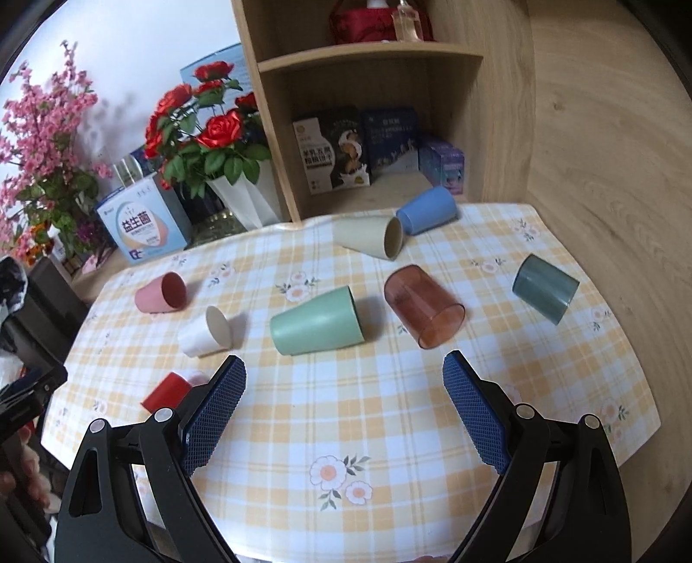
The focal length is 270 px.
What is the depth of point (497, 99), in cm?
35.7
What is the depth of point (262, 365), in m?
0.336
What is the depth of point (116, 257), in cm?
78.8
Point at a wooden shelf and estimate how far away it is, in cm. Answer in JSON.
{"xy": [382, 83], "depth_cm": 61.3}
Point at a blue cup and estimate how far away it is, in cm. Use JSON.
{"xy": [426, 210], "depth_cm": 45.3}
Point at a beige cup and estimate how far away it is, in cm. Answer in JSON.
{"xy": [372, 238], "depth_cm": 41.3}
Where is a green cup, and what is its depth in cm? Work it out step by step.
Pixel: (318, 322)
Edges: (308, 301), (321, 351)
Apparent size = sqrt((321 - 308)^2 + (351 - 301)^2) = 52 px
True size: about 6.3 cm
Distance from the camera = focal length * true size / apparent size = 270 * 6.3 / 52 = 32.7 cm
